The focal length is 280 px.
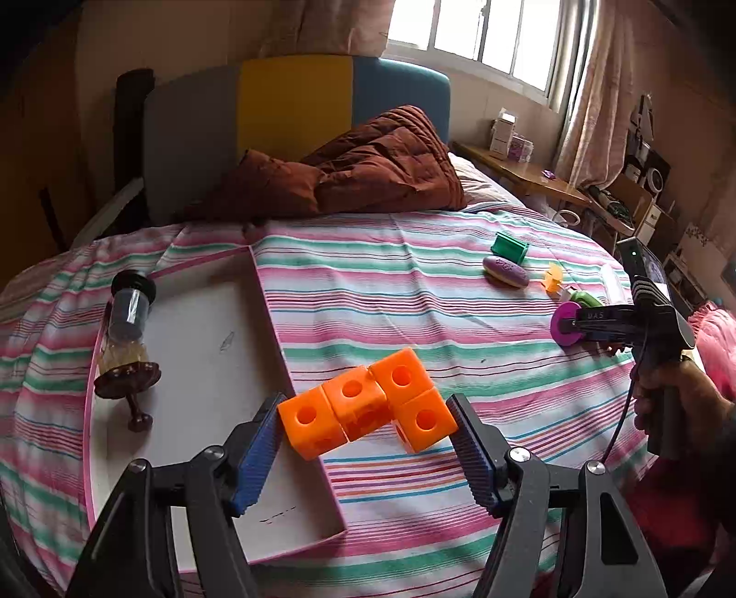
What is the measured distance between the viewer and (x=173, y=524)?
126mm

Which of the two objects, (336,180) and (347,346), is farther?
(336,180)

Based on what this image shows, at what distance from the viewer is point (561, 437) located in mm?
207

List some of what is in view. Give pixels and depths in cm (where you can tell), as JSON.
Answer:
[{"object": "rumpled brown quilt", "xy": [368, 169], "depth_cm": 42.6}, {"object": "wooden side desk", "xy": [520, 169], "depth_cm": 92.7}, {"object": "curtained window", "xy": [483, 36]}]

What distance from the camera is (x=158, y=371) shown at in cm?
18.3

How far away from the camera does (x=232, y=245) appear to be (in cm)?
36.0

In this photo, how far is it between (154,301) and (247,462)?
11.44 inches

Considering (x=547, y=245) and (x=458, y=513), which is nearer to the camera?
(x=458, y=513)

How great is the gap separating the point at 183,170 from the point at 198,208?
588 millimetres

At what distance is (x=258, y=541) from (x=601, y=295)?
610 mm

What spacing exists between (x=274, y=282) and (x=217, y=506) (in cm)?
27.7

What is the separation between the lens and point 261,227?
38.4 centimetres

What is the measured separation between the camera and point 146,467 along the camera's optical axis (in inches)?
2.36

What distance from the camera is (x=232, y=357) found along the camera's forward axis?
231 millimetres

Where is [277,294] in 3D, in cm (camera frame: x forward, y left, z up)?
(29.5, 9.5, 2.9)

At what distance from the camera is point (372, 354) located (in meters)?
0.26

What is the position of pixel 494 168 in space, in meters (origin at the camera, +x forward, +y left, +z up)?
(0.905, -0.503, 0.597)

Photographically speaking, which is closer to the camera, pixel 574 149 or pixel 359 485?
pixel 359 485
